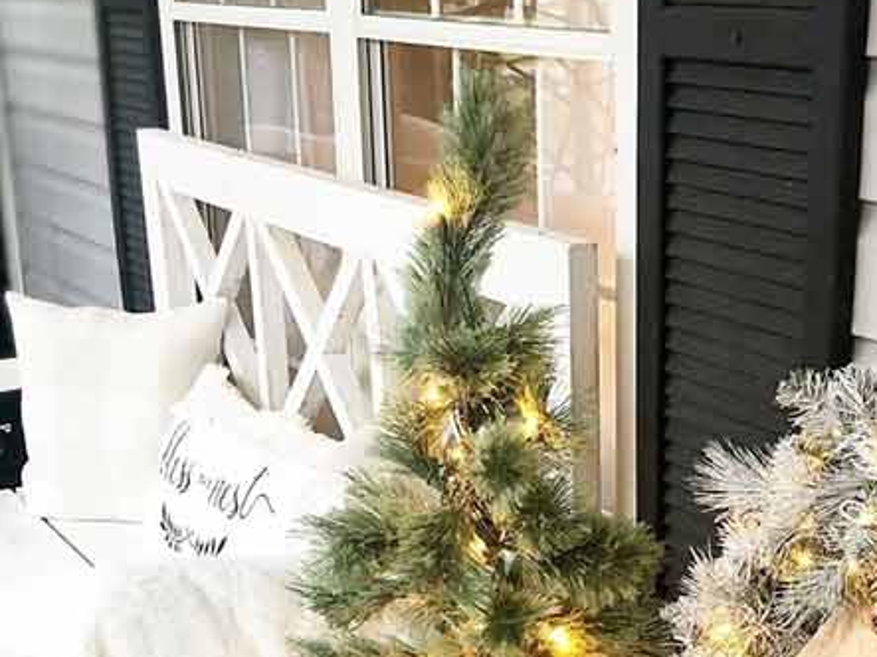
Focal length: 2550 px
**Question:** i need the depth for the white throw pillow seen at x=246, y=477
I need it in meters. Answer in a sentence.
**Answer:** It's roughly 3.28 m from the lens.

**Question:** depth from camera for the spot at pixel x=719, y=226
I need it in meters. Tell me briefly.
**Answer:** 2.75 m from the camera.

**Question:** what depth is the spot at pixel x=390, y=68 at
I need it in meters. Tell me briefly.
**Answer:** Close to 3.50 m.

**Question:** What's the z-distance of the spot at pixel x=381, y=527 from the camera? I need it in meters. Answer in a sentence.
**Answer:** The camera is 2.47 m from the spot at pixel x=381, y=527.

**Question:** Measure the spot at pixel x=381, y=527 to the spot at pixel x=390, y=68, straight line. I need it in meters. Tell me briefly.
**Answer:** Just about 1.24 m.

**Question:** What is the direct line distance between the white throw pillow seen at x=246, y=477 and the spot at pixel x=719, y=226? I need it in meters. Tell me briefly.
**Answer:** About 0.83 m apart.

